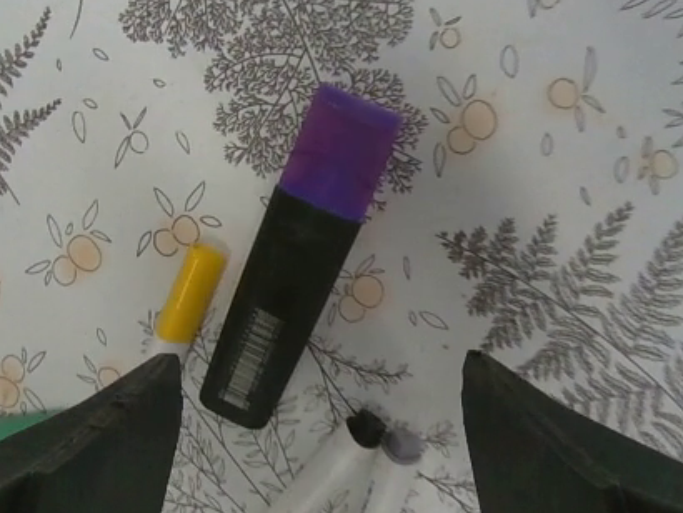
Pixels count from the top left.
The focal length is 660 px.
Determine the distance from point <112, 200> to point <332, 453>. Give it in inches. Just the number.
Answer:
4.2
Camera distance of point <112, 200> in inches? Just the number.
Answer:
8.3
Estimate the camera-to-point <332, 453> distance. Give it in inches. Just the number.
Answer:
7.8
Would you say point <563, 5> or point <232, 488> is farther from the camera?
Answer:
point <232, 488>
